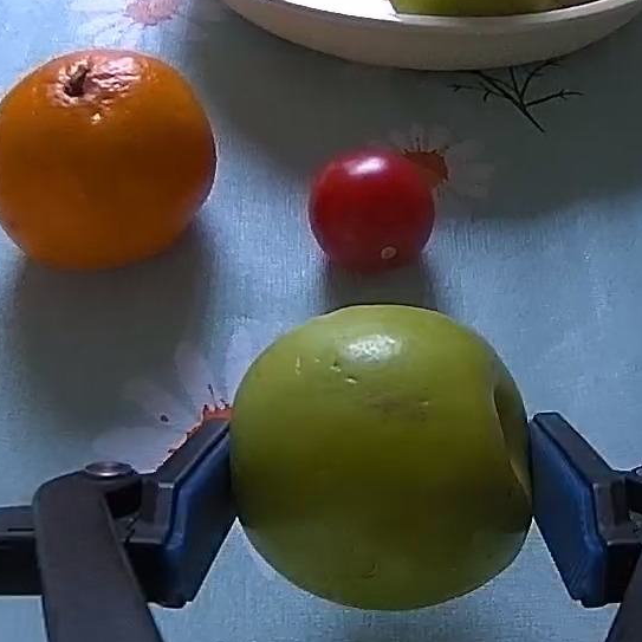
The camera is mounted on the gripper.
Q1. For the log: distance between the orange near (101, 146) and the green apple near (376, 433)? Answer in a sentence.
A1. The vector from the orange near (101, 146) to the green apple near (376, 433) has a length of 11.4 centimeters.

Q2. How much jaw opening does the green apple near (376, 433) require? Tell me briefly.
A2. The width of the green apple near (376, 433) is 4.4 centimeters.

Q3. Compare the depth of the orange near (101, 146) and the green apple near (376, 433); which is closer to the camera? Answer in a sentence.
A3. Weighing the orange near (101, 146) against the green apple near (376, 433) for camera distance, the nearer is the green apple.

